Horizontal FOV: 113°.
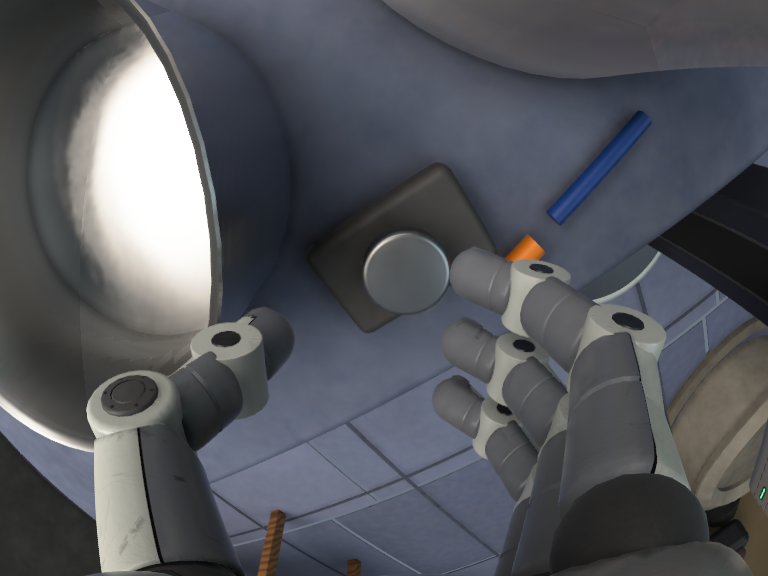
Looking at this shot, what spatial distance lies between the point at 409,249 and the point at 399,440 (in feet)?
4.573

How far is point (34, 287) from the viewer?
25.5 centimetres

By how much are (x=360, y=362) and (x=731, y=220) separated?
583 mm

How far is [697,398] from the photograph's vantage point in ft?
4.665

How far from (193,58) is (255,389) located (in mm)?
141

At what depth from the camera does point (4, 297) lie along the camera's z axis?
219mm

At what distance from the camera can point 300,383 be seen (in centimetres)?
34.5

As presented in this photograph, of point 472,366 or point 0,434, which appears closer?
point 472,366

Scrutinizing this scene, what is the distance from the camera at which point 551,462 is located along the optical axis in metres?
0.087

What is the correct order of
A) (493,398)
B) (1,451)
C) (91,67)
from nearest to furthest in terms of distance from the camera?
(493,398), (91,67), (1,451)

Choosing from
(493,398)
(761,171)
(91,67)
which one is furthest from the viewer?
(761,171)

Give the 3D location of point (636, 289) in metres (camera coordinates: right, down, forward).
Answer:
(0.929, 0.006, 1.219)

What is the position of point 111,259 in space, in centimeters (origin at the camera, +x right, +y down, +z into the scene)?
(-24.3, -2.5, 28.7)

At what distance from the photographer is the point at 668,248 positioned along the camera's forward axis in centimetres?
67.1

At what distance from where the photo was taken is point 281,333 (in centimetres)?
14.3

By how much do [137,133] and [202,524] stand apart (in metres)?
0.295

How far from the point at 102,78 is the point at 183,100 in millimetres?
217

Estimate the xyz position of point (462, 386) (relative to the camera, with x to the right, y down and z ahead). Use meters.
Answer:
(0.034, 0.043, 0.162)

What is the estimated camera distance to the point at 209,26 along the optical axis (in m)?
0.220

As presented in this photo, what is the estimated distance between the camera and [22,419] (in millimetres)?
181

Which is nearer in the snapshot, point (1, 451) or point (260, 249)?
point (260, 249)

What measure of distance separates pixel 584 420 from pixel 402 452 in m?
1.578

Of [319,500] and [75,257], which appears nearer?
[75,257]
